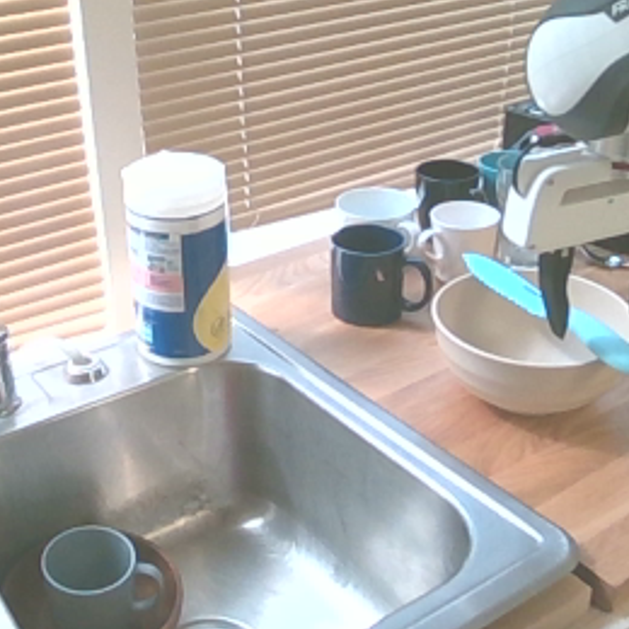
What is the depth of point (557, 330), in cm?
83.5
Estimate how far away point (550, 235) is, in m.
0.777
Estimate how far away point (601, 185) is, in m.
0.775
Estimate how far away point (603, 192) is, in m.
0.779
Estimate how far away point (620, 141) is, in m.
0.740
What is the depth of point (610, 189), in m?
0.780
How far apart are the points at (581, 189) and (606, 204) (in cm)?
2.8
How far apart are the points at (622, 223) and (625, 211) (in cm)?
1.1
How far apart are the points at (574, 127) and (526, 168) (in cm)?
12.9
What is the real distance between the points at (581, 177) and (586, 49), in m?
0.185
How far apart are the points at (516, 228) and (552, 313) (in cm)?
10.7
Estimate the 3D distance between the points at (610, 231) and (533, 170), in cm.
9.8
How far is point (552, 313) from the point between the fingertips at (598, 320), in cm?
5.6
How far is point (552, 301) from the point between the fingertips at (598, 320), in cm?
6.5
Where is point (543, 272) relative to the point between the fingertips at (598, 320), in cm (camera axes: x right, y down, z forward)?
-6.1, -4.5, -3.5
